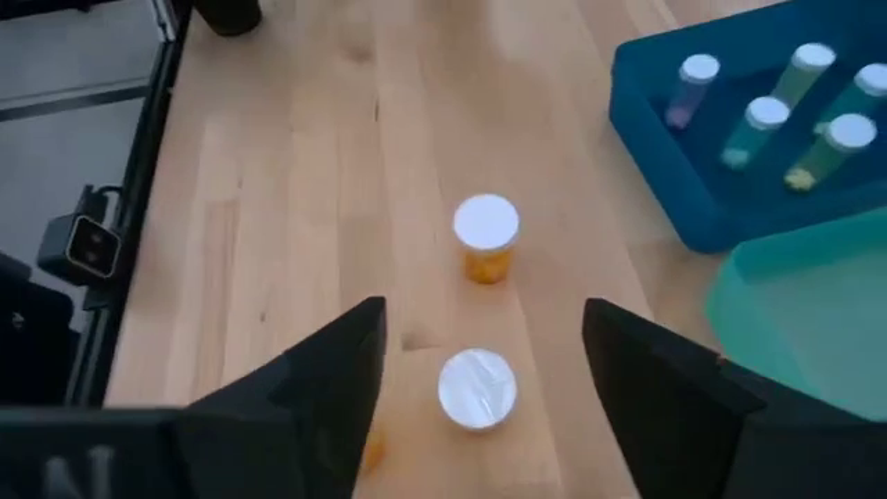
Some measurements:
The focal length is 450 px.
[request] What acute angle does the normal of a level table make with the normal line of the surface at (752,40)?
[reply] 83°
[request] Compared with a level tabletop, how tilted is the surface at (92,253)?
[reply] 83°
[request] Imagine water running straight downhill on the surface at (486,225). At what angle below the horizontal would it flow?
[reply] 1°
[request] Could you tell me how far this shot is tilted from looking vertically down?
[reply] 29°
